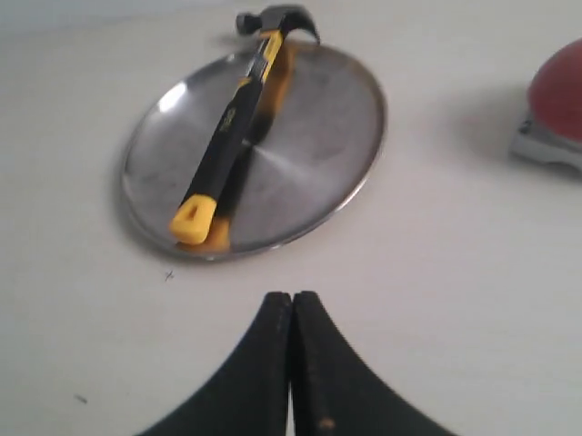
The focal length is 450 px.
I want to know how far pixel 563,381 is from the camera. (in cm) Tell me briefly. Maybe 26.8 centimetres.
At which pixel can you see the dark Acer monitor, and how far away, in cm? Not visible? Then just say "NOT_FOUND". NOT_FOUND
Point to a plate. Not visible? Then just say "NOT_FOUND". 309,154
